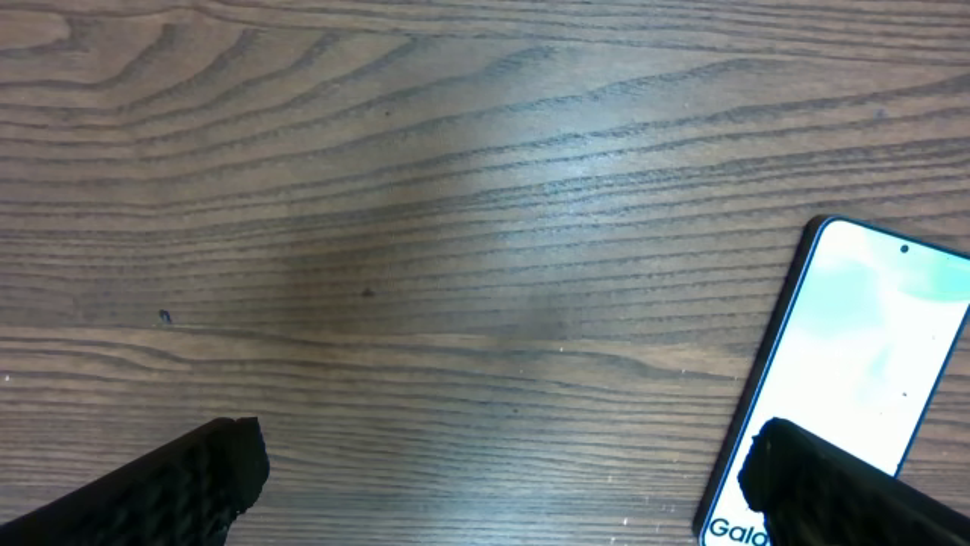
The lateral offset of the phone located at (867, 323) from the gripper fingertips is 16.1 cm right.
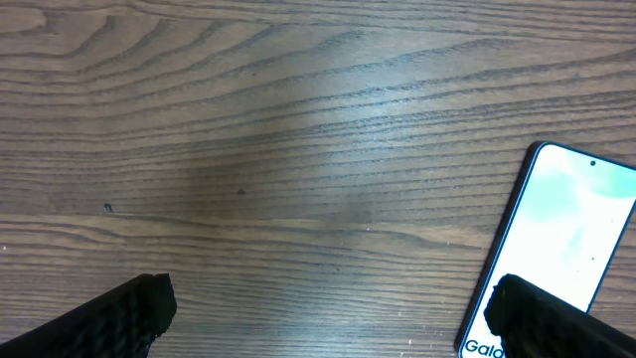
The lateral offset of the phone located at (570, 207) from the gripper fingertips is 16.2 cm right.
